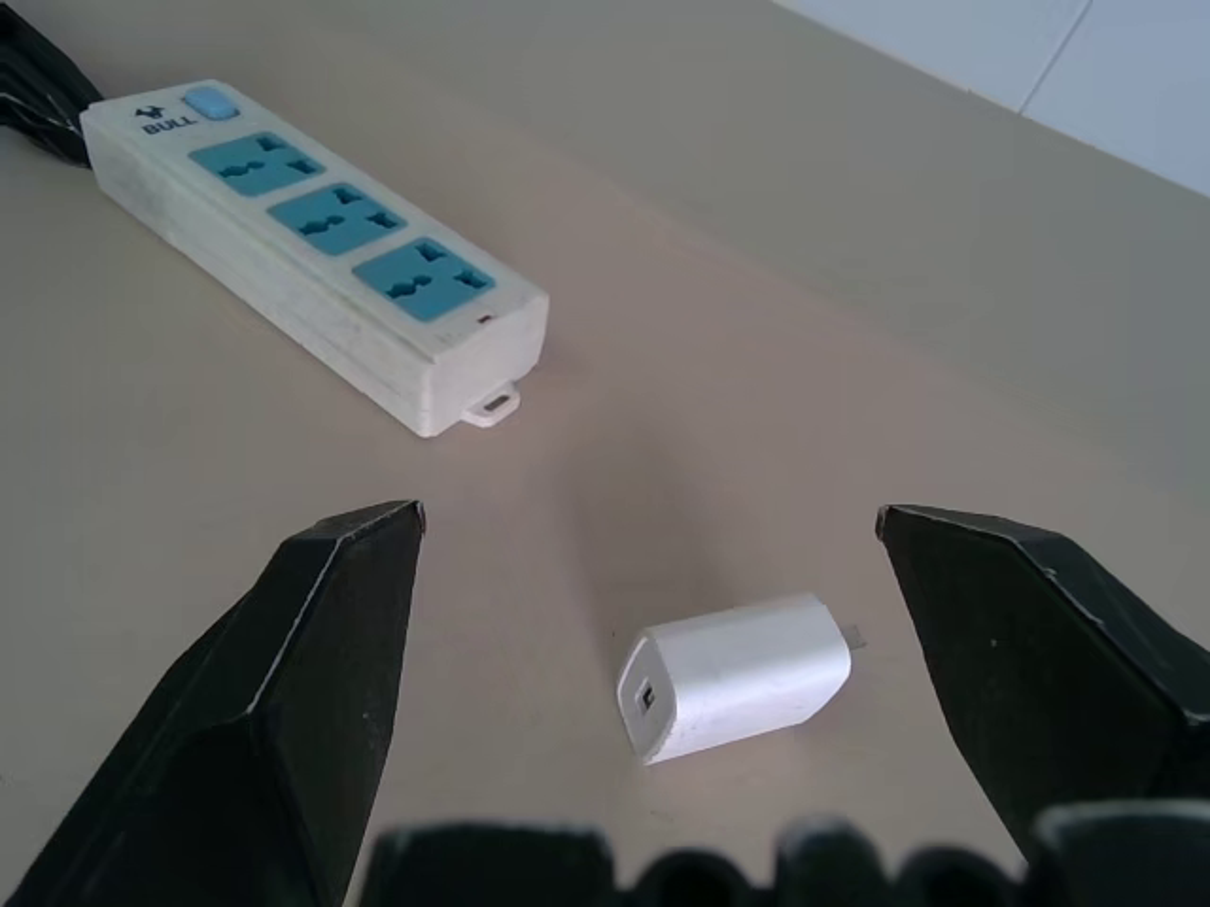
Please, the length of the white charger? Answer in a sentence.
It comes to about 6.0 cm.
